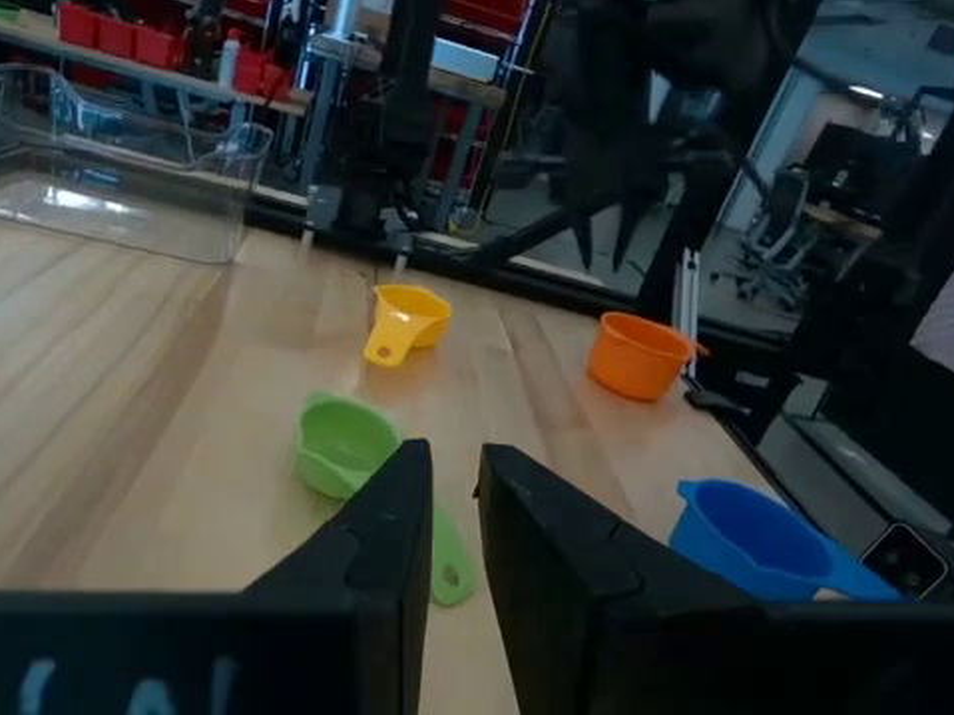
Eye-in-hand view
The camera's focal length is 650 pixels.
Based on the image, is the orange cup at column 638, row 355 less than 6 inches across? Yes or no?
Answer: Yes
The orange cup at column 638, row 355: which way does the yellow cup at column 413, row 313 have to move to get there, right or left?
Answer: Right
